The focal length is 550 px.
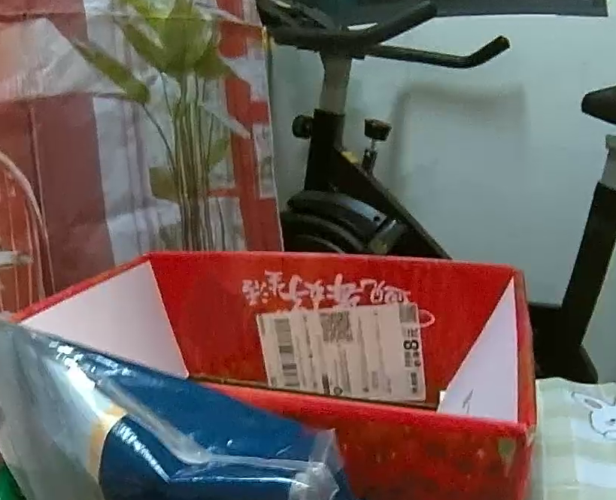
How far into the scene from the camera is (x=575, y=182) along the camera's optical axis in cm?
114.6

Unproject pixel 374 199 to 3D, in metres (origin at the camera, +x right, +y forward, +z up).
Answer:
(0.136, 1.147, 0.105)

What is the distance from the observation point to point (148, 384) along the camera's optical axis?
0.500ft

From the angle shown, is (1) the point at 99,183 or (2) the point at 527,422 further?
(1) the point at 99,183

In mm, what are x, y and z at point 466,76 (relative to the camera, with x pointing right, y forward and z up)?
(375, 1257, 424)

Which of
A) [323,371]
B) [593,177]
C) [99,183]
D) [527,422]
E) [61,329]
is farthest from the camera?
[593,177]

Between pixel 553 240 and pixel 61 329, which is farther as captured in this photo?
pixel 553 240

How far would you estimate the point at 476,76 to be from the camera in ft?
4.072

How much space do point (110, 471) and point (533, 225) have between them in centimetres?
122.5

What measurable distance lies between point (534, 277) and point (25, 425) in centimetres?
123.4

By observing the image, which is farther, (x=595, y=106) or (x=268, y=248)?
(x=268, y=248)

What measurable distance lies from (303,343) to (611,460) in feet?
0.845

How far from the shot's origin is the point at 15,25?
2.215 feet

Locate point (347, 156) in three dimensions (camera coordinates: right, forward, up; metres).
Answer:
(0.082, 1.158, 0.197)

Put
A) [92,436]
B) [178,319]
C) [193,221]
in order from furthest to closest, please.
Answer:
[193,221]
[178,319]
[92,436]

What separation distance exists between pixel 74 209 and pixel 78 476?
27.96 inches

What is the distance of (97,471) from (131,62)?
827 mm

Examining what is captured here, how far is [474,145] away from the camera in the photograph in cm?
127.4

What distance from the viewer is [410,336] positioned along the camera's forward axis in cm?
40.9

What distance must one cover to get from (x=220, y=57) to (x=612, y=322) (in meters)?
0.983

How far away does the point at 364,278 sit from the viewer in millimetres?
414

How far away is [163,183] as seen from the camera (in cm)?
92.0

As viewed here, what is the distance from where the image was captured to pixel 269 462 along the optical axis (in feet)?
0.437
